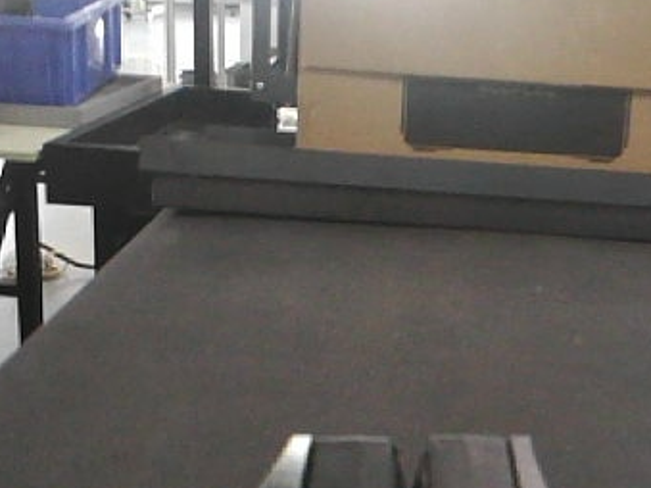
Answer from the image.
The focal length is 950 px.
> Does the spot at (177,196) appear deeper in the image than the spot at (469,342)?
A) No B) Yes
B
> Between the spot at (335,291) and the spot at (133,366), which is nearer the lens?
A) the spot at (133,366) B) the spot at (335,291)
A
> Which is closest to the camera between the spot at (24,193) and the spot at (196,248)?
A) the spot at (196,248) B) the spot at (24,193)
A
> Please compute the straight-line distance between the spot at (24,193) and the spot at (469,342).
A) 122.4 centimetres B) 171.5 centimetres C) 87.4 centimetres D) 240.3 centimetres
A
